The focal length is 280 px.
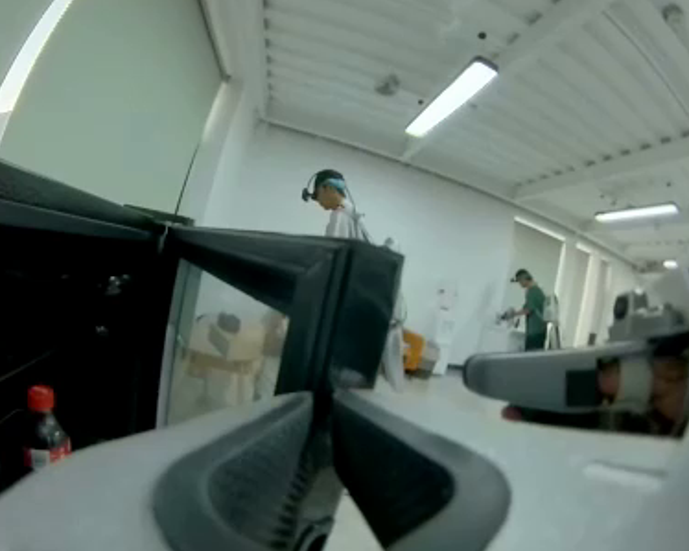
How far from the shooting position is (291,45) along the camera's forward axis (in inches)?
74.26

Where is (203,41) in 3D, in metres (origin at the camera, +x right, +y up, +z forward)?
(-0.930, 1.614, 1.388)

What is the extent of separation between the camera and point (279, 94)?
2.65m

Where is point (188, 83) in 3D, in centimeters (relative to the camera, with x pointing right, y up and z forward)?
(-102.5, 129.8, 145.0)

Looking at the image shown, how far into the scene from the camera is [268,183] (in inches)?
116.25

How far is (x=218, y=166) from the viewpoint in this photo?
2038 millimetres

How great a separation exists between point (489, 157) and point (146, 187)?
138.87 inches

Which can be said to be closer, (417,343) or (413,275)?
(417,343)

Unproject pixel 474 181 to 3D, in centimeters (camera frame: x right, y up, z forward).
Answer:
(177.1, 124.1, 351.4)

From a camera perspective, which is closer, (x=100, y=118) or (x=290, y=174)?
(x=100, y=118)

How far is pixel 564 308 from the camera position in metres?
4.02

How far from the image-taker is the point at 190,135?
1.76m

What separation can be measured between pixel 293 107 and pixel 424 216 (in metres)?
2.09

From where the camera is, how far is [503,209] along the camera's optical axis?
3.81 metres

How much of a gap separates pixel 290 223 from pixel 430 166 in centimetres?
191.1

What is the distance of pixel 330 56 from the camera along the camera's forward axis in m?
1.98

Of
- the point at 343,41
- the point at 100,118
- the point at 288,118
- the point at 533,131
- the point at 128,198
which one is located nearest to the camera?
the point at 100,118

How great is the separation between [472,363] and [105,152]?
155.1 cm

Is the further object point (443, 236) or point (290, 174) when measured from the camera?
point (443, 236)

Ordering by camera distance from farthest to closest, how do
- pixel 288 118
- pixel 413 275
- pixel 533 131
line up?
1. pixel 413 275
2. pixel 288 118
3. pixel 533 131

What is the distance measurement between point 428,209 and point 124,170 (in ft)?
10.70

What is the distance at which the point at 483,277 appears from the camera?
12.313ft

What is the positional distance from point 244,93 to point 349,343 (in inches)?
106.48
